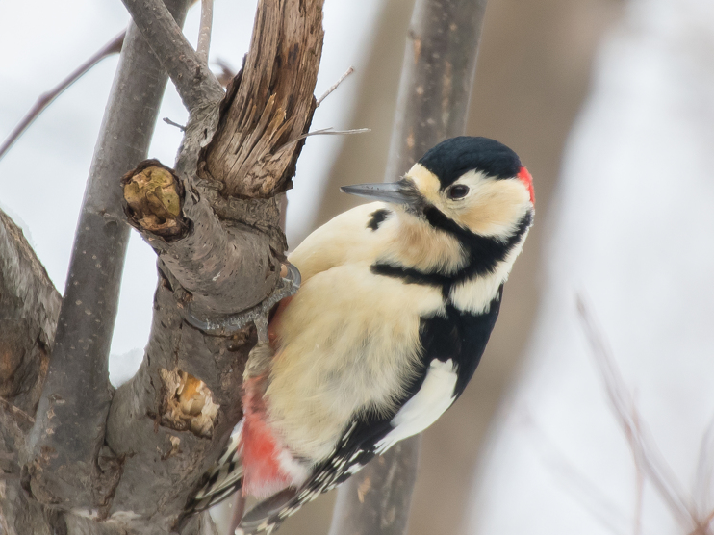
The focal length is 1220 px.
Input: What's the depth to the woodpecker @ (376,329)? A rough figure will do.
Output: The camera is 38 centimetres from the woodpecker @ (376,329).
Input: Check which of point (315,473) and point (176,512) is farther from the camera.
Output: Looks like point (315,473).
Input: Which sits further from the lens, point (136,55) or point (503,211)?
Output: Point (503,211) is the more distant one.
Input: how far away is point (176,512) from the woodpecker @ (376,329)
A rough figure will do.
Output: Approximately 9 centimetres.
